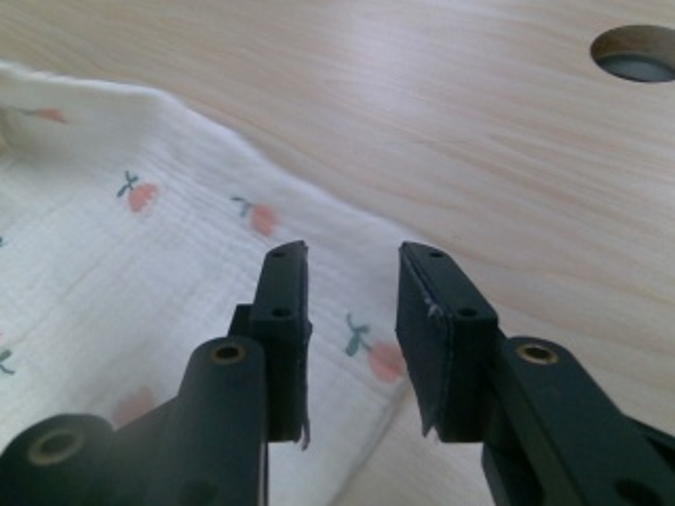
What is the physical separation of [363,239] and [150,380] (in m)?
0.103

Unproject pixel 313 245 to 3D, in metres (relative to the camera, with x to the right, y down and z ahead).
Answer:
(-0.011, -0.003, 0.199)

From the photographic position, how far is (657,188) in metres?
0.192

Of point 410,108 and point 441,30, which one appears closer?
point 410,108

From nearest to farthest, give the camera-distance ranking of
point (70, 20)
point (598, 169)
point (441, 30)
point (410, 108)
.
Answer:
point (598, 169) → point (410, 108) → point (441, 30) → point (70, 20)

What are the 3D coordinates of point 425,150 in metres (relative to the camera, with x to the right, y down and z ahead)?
(0.041, -0.049, 0.221)

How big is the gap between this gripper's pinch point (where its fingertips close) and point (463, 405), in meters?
0.043

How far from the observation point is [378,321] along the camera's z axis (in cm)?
17.5

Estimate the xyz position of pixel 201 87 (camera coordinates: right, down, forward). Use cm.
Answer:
(-8.3, -10.1, 27.5)

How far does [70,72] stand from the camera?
12.13 inches

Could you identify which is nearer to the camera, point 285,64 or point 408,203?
point 408,203

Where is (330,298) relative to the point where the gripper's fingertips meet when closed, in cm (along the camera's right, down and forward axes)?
(-0.6, 1.0, 7.0)

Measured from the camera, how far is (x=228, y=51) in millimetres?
293

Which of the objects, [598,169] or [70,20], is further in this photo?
[70,20]

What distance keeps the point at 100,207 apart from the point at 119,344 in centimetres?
8.3

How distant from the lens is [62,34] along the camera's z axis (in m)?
0.342

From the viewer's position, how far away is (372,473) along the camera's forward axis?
0.146 m

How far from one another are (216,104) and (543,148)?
177 mm

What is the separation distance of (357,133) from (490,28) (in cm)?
10.9

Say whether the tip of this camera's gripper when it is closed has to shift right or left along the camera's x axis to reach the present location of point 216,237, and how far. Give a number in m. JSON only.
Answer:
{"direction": "left", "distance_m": 0.059}

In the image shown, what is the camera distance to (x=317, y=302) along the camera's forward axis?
0.598 ft

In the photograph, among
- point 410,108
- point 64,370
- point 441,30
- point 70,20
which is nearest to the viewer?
point 64,370

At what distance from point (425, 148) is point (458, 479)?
14.4cm

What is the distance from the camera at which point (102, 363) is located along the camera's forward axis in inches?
7.03

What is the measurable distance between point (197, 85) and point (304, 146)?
0.315 feet

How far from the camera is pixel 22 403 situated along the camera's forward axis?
0.173m

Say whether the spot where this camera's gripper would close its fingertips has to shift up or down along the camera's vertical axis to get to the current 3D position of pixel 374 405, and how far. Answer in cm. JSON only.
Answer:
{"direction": "down", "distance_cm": 4.4}
